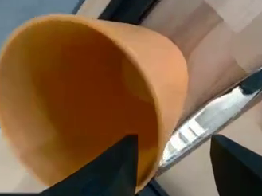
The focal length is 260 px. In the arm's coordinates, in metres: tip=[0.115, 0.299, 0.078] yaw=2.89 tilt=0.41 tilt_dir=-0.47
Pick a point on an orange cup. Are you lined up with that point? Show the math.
Orange cup: pixel (84, 99)
Where the gripper would land: (213, 101)
Gap right in the picture ≈ -0.065 m
Gap up in the picture ≈ 0.008 m
Picture right, in the arm's axes = (cos(yaw), sin(yaw)) = (cos(2.89), sin(2.89)) = (-0.969, 0.249)
Picture up, in the arm's axes = (-sin(yaw), cos(yaw)) = (-0.249, -0.969)
Move = gap right × picture right + gap up × picture up = -0.065 × (-0.969, 0.249) + 0.008 × (-0.249, -0.969) = (0.061, -0.024) m
Target = tip + move = (0.115, 0.299) + (0.061, -0.024) = (0.176, 0.275) m
Length of the move = √(0.061² + (-0.024)²) = 0.066 m
Lined up (within 0.02 m)? 0.066 ≥ 0.02, so no
